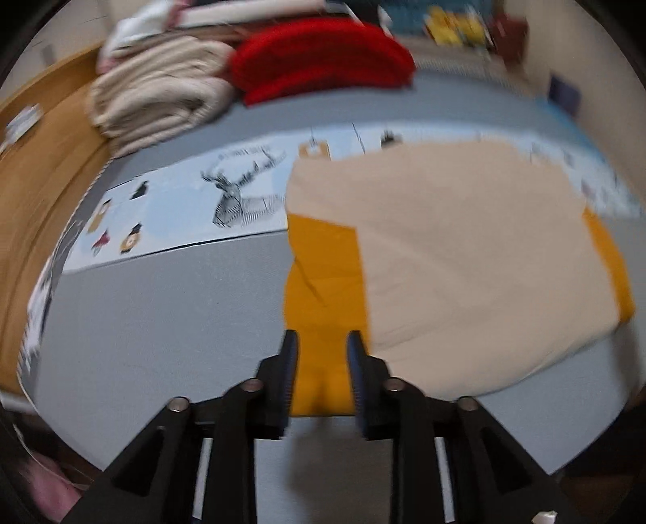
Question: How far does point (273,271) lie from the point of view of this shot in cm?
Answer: 31

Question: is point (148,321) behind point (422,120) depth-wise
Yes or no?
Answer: No.

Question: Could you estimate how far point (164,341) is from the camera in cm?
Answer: 27

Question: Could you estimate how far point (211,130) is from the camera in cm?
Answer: 61

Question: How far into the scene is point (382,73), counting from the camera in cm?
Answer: 58

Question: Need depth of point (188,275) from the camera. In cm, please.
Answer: 32

